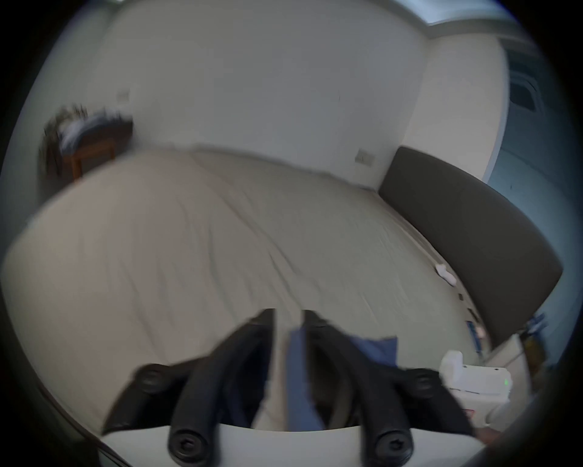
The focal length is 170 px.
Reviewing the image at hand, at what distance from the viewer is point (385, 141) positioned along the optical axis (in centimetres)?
118.1

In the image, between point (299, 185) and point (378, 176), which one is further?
point (378, 176)

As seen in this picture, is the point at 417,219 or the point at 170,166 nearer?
the point at 170,166

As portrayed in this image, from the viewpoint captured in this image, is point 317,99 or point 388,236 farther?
point 317,99

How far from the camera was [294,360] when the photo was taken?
0.228 m

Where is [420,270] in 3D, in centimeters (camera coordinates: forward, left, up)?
(57.4, -53.0, -14.9)

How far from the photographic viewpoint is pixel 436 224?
80.0 cm

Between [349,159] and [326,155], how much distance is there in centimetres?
19.4

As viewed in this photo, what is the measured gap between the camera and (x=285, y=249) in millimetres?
439

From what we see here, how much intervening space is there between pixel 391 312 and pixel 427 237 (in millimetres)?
780

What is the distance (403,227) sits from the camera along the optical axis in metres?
0.888

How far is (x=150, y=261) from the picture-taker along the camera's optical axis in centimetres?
27.8

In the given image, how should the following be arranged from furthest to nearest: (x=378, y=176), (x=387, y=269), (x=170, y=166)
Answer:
(x=378, y=176) → (x=170, y=166) → (x=387, y=269)

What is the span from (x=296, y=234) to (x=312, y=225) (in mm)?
96

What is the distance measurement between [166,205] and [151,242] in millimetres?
169

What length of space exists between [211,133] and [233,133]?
0.554 ft

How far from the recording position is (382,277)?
1.539 ft

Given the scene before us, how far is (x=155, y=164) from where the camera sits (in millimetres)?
641

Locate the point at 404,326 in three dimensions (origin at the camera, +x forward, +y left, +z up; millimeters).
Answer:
(337, -286, -234)

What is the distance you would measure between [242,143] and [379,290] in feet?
4.080

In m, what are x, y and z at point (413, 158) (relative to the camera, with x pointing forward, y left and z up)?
(1.000, -0.901, 0.563)

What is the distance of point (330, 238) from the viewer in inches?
21.67

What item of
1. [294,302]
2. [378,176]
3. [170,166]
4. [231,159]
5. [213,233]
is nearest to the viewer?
[294,302]
